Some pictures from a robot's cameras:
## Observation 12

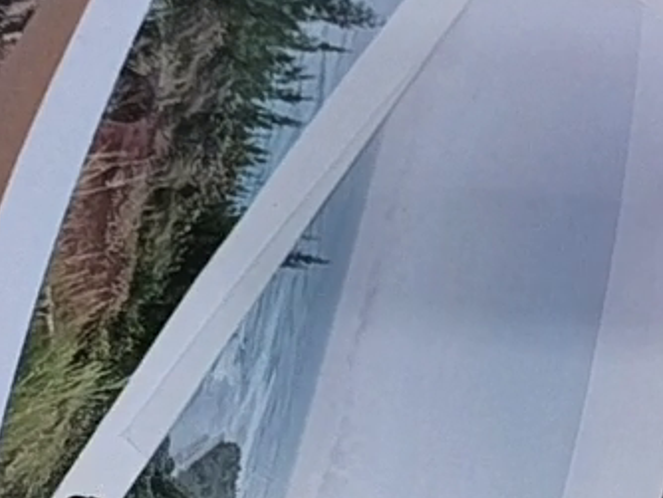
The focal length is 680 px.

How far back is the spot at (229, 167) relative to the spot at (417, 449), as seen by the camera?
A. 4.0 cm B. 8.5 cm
A.
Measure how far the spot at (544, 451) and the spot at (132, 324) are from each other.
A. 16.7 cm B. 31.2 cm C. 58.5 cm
A.
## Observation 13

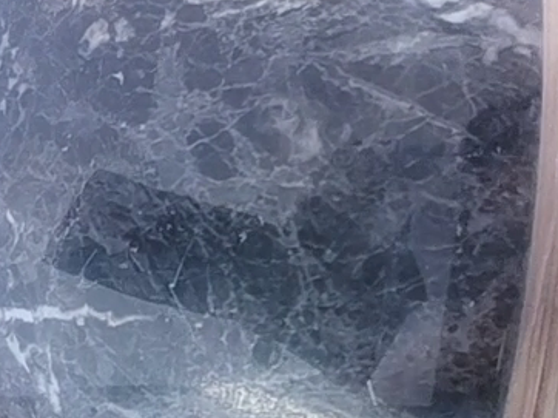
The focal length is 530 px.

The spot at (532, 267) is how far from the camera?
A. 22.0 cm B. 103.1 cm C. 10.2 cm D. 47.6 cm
C.
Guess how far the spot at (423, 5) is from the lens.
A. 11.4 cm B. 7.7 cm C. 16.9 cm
A.
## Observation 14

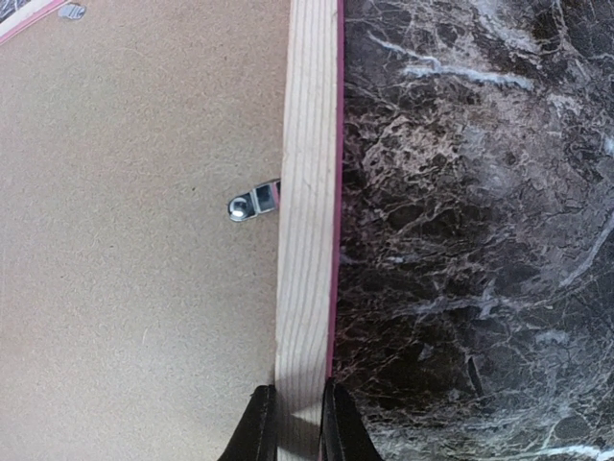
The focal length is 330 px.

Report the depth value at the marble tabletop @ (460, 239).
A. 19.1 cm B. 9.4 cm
B.
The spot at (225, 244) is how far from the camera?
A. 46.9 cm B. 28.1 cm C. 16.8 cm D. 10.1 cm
D.
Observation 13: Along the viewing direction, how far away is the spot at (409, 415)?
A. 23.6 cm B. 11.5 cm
B.
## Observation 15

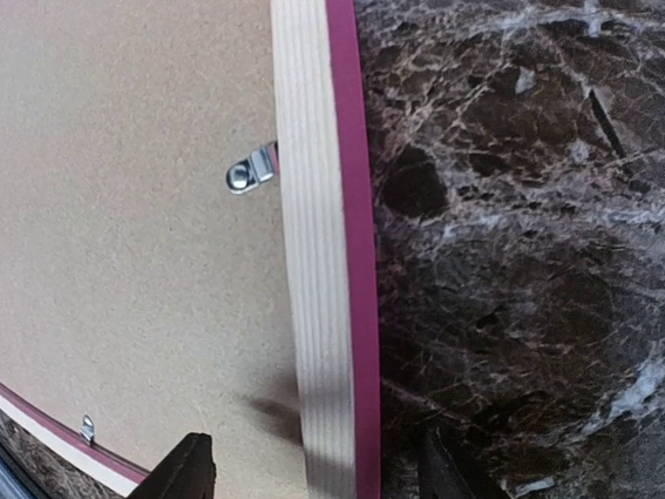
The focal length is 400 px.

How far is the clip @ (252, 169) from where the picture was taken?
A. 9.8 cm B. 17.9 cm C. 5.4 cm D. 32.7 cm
A.
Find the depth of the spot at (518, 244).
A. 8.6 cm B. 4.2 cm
A.
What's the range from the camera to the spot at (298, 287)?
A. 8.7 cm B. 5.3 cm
A.
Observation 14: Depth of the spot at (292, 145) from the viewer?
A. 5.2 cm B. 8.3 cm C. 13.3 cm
B.
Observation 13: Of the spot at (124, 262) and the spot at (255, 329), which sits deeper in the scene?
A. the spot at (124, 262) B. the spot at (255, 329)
A.
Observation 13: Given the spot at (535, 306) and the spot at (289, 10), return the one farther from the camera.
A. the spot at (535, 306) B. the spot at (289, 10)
B.
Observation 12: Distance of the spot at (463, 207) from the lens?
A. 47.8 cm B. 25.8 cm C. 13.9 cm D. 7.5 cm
B.
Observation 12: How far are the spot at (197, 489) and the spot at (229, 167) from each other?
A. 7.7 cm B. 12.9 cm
B.
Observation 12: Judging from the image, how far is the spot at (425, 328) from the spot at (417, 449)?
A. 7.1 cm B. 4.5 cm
B.
